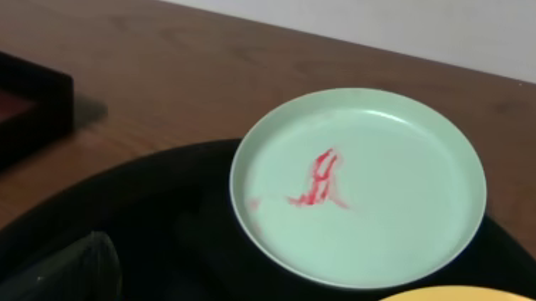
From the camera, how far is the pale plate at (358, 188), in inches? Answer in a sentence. Looking through the camera, the pale plate at (358, 188) is about 13.8 inches away.
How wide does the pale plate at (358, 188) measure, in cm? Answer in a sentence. The estimated width of the pale plate at (358, 188) is 18.3 centimetres.
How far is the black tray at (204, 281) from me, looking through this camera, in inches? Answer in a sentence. Measured from the camera, the black tray at (204, 281) is 11.2 inches away.
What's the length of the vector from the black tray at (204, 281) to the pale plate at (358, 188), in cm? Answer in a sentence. As the crow flies, the black tray at (204, 281) to the pale plate at (358, 188) is 12.7 centimetres.
